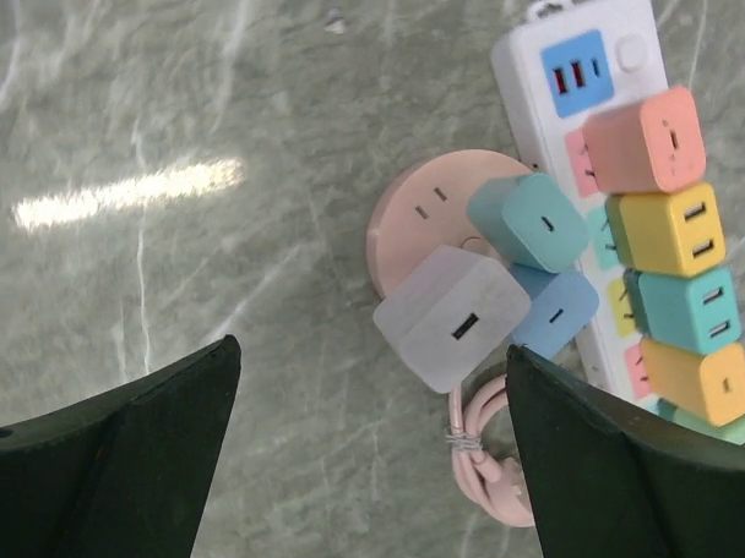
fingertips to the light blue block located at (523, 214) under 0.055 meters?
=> No.
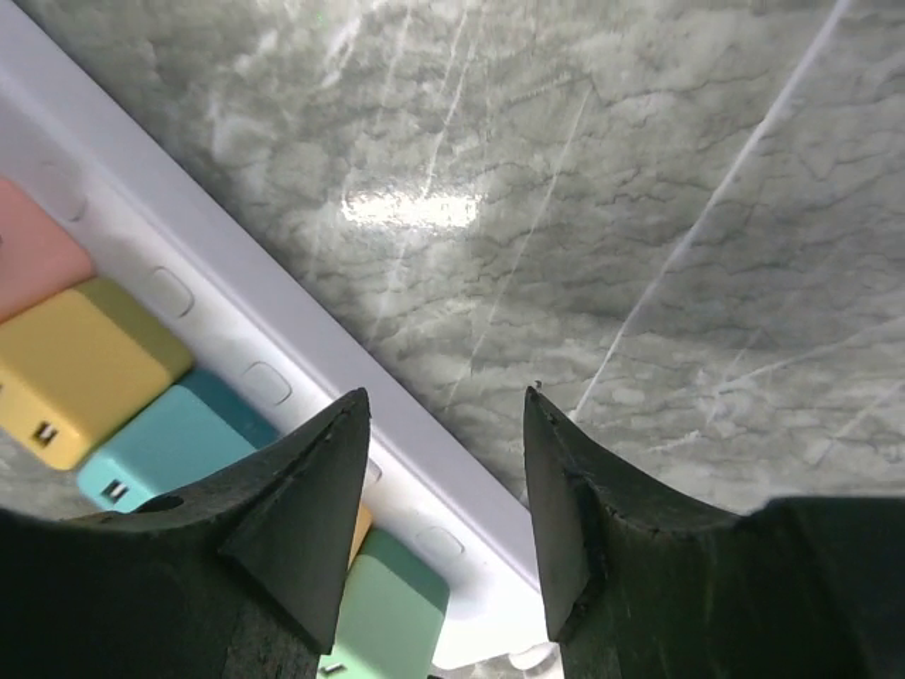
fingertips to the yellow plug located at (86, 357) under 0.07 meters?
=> No.
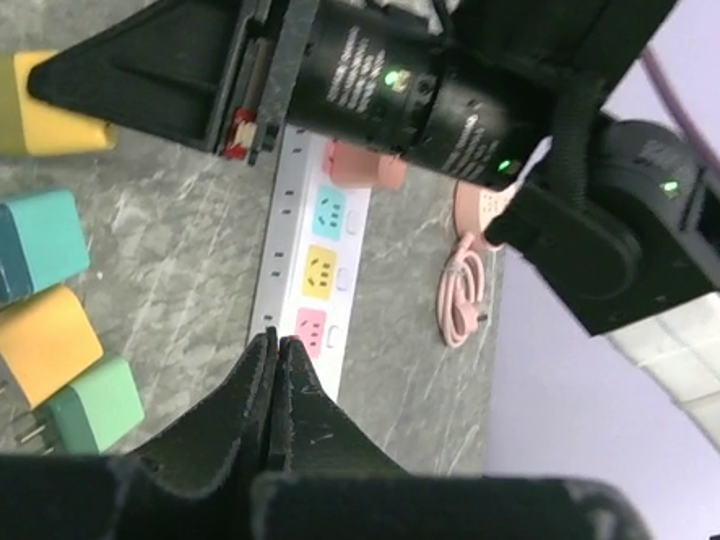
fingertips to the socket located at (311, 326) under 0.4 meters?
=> Yes.
